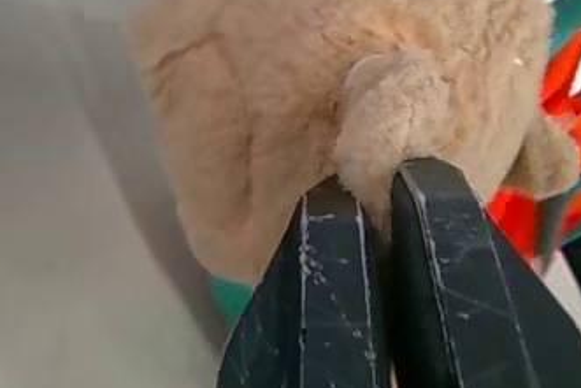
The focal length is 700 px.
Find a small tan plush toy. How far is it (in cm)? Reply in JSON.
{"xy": [327, 41], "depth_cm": 11.2}
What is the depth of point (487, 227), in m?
0.072
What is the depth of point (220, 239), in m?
0.122
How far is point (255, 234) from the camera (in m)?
0.116
